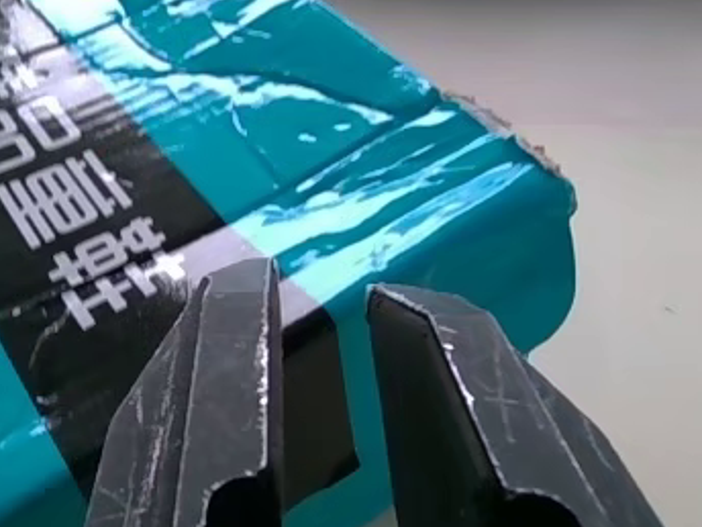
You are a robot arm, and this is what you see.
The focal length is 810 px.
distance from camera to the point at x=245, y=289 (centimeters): 9
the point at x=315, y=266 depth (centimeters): 13
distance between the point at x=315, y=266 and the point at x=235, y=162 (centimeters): 3
